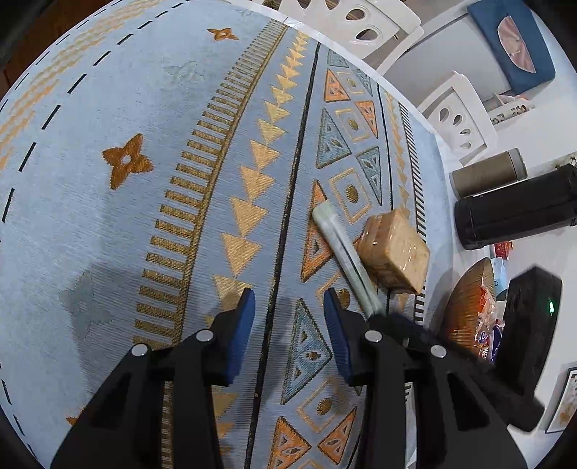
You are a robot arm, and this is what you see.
Input: How much greater is the camera distance to the spot at pixel <279, 359> than to the spot at pixel <175, 320>? Answer in mm.
Output: About 27 mm
Input: How much greater is the camera distance to the spot at pixel <346, 126> than to the spot at pixel <255, 243>? Answer in mm.
Output: About 76 mm
Input: How much greater is the camera distance to the spot at pixel <232, 86> than to the spot at pixel <126, 137>? Answer in mm.
Output: About 50 mm
Input: Please report the distance between the lens and the spot at pixel <296, 306>. Answer in mm.
Output: About 158 mm
Input: Measure the spot at pixel <175, 320> to the spot at pixel <279, 359>, straight line. Answer in mm.
Output: About 77 mm
